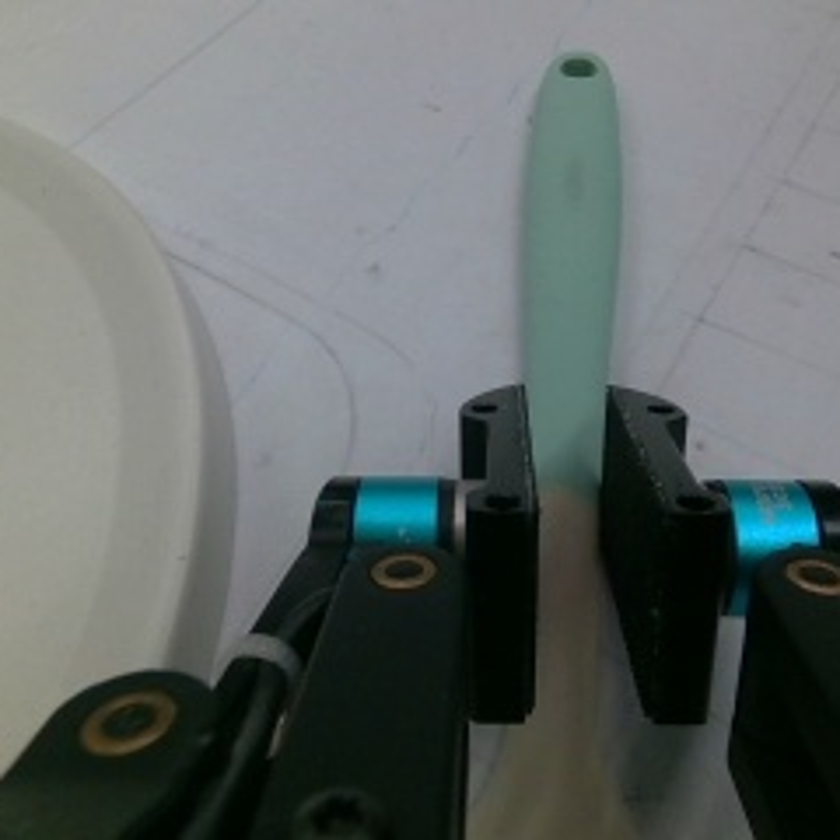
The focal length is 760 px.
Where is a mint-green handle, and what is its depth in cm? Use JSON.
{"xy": [572, 169], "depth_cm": 13.7}
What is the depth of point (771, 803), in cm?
6.7
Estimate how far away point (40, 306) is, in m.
0.12
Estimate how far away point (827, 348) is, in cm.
12.7
